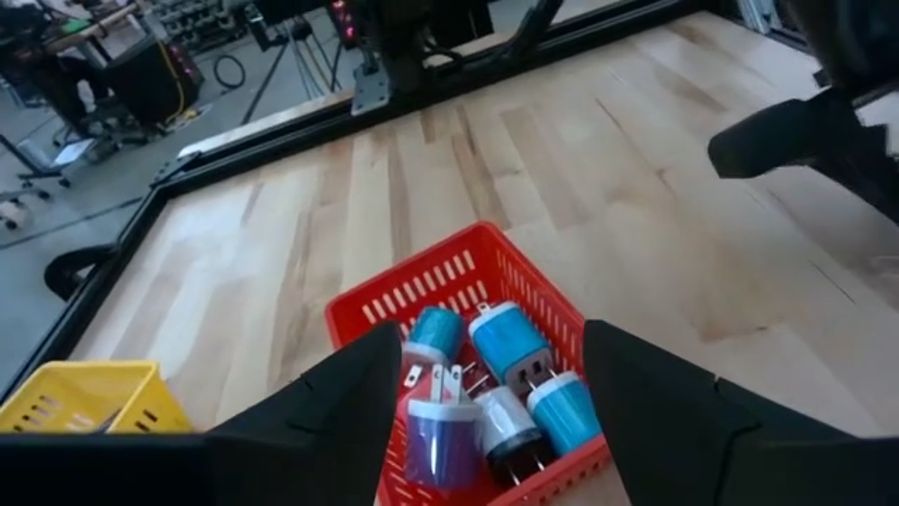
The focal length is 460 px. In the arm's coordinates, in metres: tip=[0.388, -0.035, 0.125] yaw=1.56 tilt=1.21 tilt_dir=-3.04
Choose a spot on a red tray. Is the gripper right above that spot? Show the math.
Red tray: at (472, 269)
Spot straight below the gripper: (554, 485)
Error right in the picture ≈ -0.033 m
Error up in the picture ≈ 0.147 m
Picture right, in the arm's axes = (cos(yaw), sin(yaw)) = (cos(1.56), sin(1.56)) = (0.011, 1.000)
Picture up, in the arm's axes = (-sin(yaw), cos(yaw)) = (-1.000, 0.011)
Move = error right · picture right + error up · picture up = -0.033 · (0.011, 1.000) + 0.147 · (-1.000, 0.011) = (-0.147, -0.031) m
Target = tip + move = (0.388, -0.035) + (-0.147, -0.031) = (0.241, -0.066) m
Length of the move = √((-0.147)² + (-0.031)²) = 0.150 m
Lined up (within 0.02 m)? 0.150 ≥ 0.02, so no
